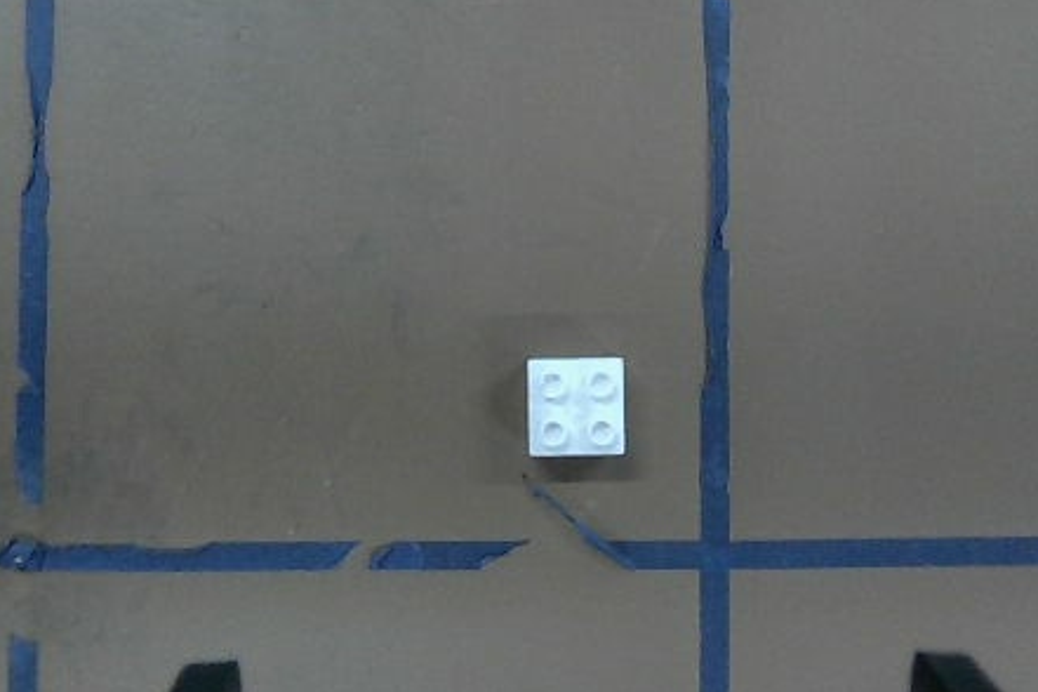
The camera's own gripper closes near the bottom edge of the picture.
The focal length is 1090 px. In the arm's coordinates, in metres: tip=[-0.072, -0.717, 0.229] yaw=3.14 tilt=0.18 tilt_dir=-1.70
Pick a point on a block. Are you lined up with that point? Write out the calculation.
Block: pixel (575, 396)
Going straight down, the gripper lands at: (513, 498)
Gap right in the image ≈ 0.020 m
Gap up in the image ≈ 0.035 m
Image right, in the arm's axes = (cos(yaw), sin(yaw)) = (cos(3.14), sin(3.14)) = (-1.000, 0.002)
Image up, in the arm's axes = (-sin(yaw), cos(yaw)) = (-0.002, -1.000)
Move = gap right × image right + gap up × image up = 0.020 × (-1.000, 0.002) + 0.035 × (-0.002, -1.000) = (-0.020, -0.035) m
Goal = tip + move = (-0.072, -0.717) + (-0.020, -0.035) = (-0.092, -0.752) m
Distance to move = √((-0.020)² + (-0.035)²) = 0.040 m
Lined up (within 0.02 m)? 0.040 ≥ 0.02, so no
